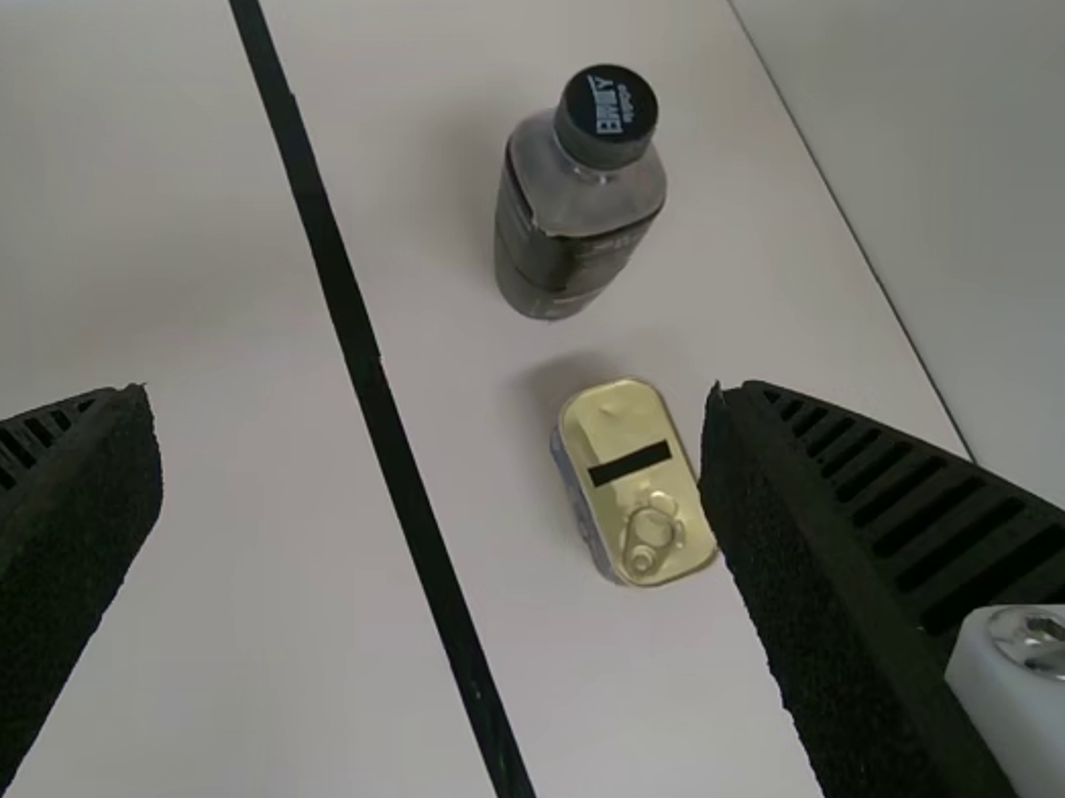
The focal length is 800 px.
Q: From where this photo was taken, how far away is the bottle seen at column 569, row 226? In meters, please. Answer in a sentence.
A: The distance from the camera to the bottle seen at column 569, row 226 is 0.349 meters.
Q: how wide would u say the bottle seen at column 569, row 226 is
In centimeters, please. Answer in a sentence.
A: The span of the bottle seen at column 569, row 226 from edge to edge is 7.5 centimeters.
